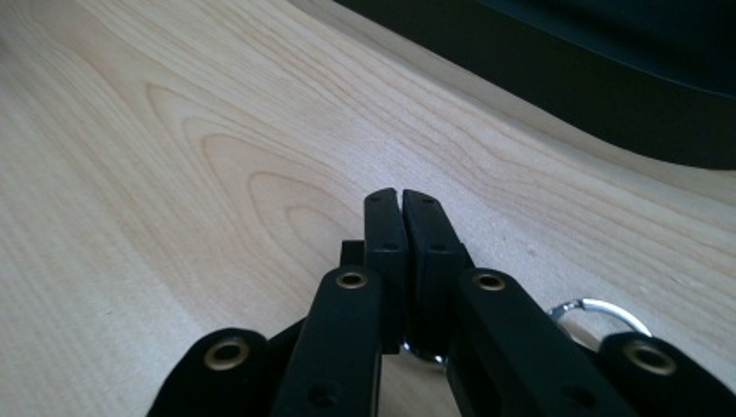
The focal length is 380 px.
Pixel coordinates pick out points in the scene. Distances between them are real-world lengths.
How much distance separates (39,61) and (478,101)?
0.688 feet

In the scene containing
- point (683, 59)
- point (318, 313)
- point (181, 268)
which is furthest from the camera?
point (683, 59)

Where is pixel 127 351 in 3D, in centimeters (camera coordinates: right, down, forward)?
(-7.3, 4.4, 11.4)

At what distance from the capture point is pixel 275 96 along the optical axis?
0.159 metres

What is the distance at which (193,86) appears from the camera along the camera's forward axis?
16.6 centimetres

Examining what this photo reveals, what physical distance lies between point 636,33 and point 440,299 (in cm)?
15.5

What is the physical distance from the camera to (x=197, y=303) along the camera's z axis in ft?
0.391

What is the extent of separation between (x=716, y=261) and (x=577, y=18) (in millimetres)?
112

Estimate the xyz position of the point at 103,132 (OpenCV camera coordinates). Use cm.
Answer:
(-11.1, -3.2, 15.8)

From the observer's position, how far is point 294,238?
127mm

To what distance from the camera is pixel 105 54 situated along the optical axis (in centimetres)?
18.2

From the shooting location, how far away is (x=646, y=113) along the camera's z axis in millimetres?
116

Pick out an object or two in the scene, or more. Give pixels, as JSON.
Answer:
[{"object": "small metal ring", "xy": [599, 306]}]

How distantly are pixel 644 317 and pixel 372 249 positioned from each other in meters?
0.087

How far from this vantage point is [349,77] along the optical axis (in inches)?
6.31

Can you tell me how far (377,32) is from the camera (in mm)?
172

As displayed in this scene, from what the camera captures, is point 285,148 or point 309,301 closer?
point 309,301

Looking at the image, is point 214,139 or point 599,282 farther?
point 214,139
